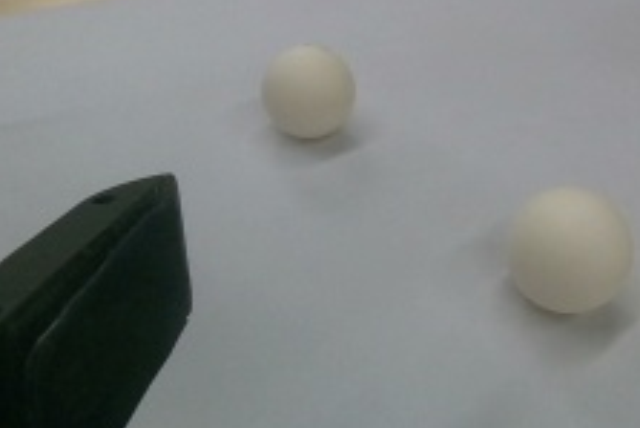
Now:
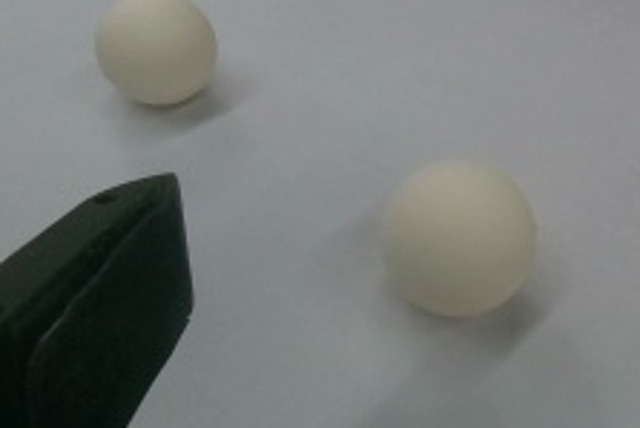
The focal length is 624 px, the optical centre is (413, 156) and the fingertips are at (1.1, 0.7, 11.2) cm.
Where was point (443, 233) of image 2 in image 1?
[564, 239]
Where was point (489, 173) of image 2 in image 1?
[596, 197]
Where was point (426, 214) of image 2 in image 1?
[550, 224]
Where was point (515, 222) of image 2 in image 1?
[617, 236]
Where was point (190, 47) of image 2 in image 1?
[337, 92]
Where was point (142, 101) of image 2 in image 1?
[292, 134]
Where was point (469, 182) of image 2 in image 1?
[581, 203]
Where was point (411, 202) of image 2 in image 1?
[534, 218]
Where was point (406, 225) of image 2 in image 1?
[529, 236]
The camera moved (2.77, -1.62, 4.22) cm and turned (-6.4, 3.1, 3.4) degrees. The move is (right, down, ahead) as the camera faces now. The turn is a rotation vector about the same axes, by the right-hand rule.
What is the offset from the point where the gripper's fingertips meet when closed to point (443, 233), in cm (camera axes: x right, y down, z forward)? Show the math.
Same point in image 1: (564, 239)
Lens distortion: small
With the camera's turn undone = (564, 239) rotated by (6.4, -3.1, -3.4) degrees = (530, 160)
Parallax in x = 530 − 443 = 87 px
Pixels from centre = 530 − 413 = 117 px
Depth = (focal length × move right − pixels from centre × move ahead) ÷ parallax = (624 × 2.77 − 117 × 4.22) ÷ 87 = (1728.48 − 493.74) ÷ 87 = 1234.74 ÷ 87 = 14.2 cm
Right of the camera = (x − centre x) × depth ÷ focal length = (443 − 413) × 14.2 ÷ 624 = 0.7 cm
Down from the camera = (y − centre y) × depth ÷ focal length = (233 − 156) × 14.2 ÷ 624 = 1.8 cm
Offset = (right, down, depth) − fingertips = (0.7, 1.8, 14.2) − (1.1, 0.7, 11.2) = (-0.4, 1.1, 3.0) cm
If I closed now, would that point be between the fingertips? no
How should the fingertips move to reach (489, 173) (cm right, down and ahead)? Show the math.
Same point in image 1: (596, 197)
Lens distortion: small
With the camera's turn undone = (596, 197) rotated by (6.4, -3.1, -3.4) degrees = (560, 117)
Parallax in x = 560 − 489 = 71 px
Pixels from centre = 560 − 413 = 147 px
Depth = (focal length × move right − pixels from centre × move ahead) ÷ parallax = (624 × 2.77 − 147 × 4.22) ÷ 71 = (1728.48 − 620.34) ÷ 71 = 1108.14 ÷ 71 = 15.6 cm
Right of the camera = (x − centre x) × depth ÷ focal length = (489 − 413) × 15.6 ÷ 624 = 1.9 cm
Down from the camera = (y − centre y) × depth ÷ focal length = (173 − 156) × 15.6 ÷ 624 = 0.4 cm
Offset = (right, down, depth) − fingertips = (1.9, 0.4, 15.6) − (1.1, 0.7, 11.2) = (0.8, -0.3, 4.4) cm
If I closed now, would that point be between the fingertips? no
